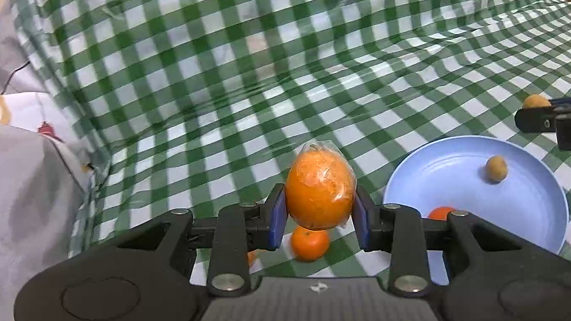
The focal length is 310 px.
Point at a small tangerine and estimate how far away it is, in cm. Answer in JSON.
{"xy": [310, 243], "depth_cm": 27.9}
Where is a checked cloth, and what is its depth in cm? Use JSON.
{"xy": [287, 25], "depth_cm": 53.7}
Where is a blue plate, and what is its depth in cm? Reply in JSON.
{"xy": [447, 171], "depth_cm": 33.9}
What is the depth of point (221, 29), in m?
0.49
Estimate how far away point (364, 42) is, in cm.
60.9
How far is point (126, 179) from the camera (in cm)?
41.8
